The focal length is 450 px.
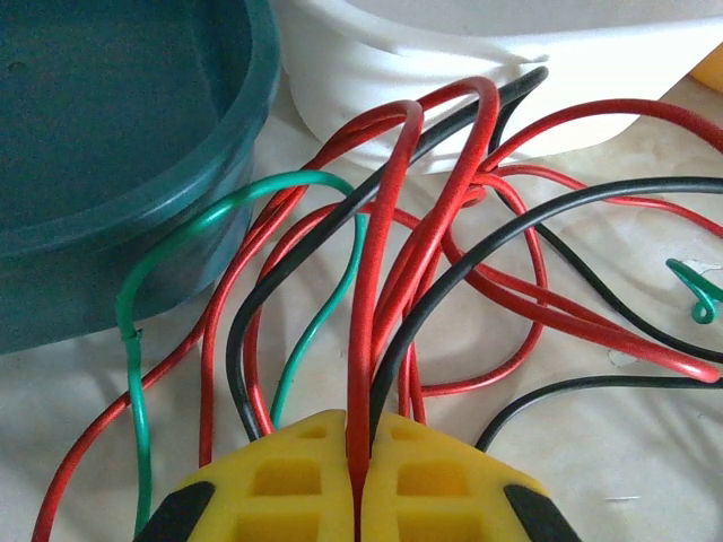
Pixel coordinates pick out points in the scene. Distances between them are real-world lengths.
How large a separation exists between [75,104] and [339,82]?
102mm

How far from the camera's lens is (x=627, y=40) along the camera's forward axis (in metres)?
0.11

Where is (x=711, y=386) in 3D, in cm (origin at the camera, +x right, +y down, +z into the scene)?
(11.3, 3.5, 13.9)

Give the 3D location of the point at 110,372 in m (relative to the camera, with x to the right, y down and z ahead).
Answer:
(-0.068, 0.027, 0.123)

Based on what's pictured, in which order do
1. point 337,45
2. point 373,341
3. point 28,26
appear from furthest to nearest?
point 28,26 → point 337,45 → point 373,341

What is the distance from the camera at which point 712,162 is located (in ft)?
0.61

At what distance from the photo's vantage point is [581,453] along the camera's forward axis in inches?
5.02

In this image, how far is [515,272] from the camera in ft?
0.50

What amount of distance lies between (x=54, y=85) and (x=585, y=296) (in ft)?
0.66

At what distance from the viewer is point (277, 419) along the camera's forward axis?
0.396ft

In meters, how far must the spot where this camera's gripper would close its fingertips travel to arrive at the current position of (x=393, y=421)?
0.01

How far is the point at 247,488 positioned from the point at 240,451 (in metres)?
0.01

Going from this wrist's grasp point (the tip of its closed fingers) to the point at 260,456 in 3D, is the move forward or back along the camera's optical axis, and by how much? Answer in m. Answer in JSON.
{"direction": "back", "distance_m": 0.021}

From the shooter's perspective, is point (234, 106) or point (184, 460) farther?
point (184, 460)

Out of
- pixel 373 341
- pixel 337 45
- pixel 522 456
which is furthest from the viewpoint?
pixel 522 456

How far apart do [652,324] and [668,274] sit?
2.3cm

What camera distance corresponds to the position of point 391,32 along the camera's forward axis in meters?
0.10

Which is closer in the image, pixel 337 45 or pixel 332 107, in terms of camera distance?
pixel 337 45

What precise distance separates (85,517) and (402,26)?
138mm

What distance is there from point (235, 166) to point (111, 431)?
8.1cm

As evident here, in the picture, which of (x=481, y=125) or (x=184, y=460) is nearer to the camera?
(x=481, y=125)

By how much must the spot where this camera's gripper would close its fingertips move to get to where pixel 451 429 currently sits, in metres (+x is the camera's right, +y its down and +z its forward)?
(0.027, 0.010, 0.033)

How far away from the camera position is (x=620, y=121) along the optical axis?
0.515ft

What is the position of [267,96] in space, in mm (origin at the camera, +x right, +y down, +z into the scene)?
(-17, -34, 84)

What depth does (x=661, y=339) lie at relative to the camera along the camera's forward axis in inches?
5.71

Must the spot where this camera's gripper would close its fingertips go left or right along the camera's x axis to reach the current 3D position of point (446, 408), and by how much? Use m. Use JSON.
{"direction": "right", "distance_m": 0.026}

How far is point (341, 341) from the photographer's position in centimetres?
13.4
